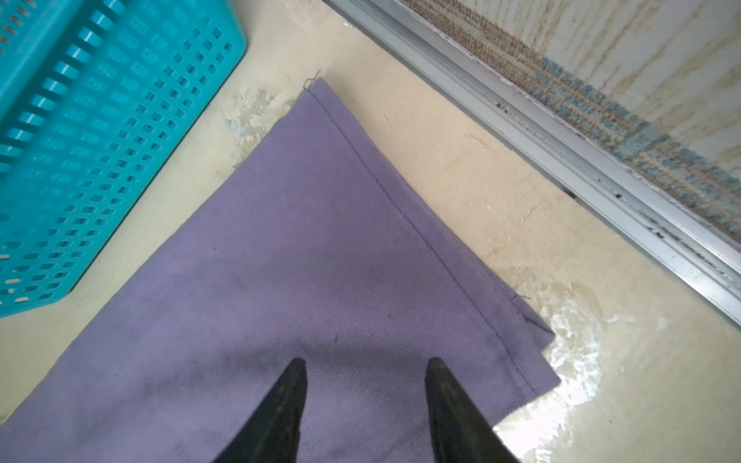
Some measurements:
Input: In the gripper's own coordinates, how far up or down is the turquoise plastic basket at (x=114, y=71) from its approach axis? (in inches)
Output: 3.8 inches up.
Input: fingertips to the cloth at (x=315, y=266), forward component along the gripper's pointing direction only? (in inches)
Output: 3.3 inches.
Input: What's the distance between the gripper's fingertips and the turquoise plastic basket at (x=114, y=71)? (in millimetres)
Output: 218 millimetres.
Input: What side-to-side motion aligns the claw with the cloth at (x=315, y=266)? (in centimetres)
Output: 3.5 centimetres to the left.
